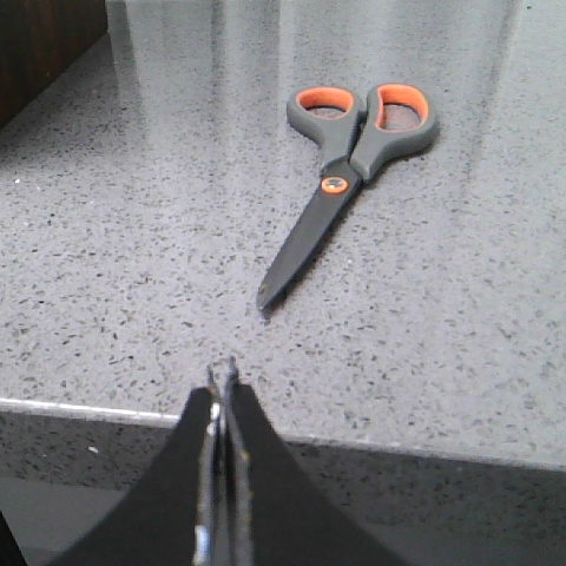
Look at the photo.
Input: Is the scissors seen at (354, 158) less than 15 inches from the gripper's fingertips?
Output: yes
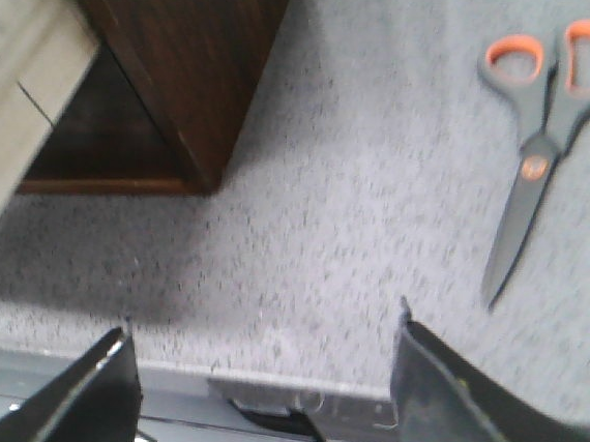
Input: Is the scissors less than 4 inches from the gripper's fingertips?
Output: no
